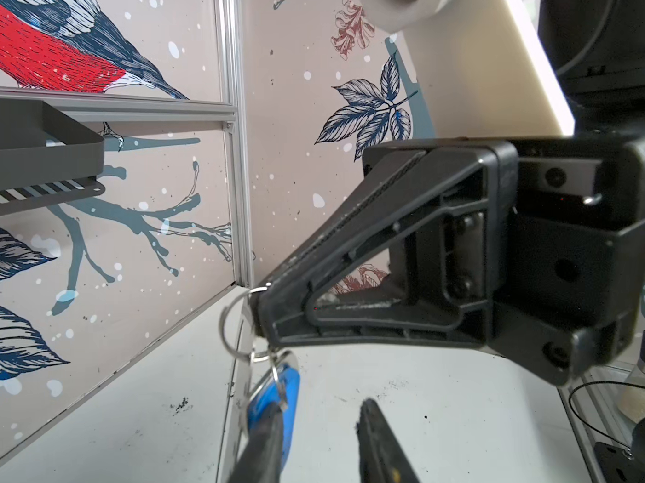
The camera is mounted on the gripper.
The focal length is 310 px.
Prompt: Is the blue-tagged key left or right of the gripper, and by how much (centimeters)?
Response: 1.6 cm left.

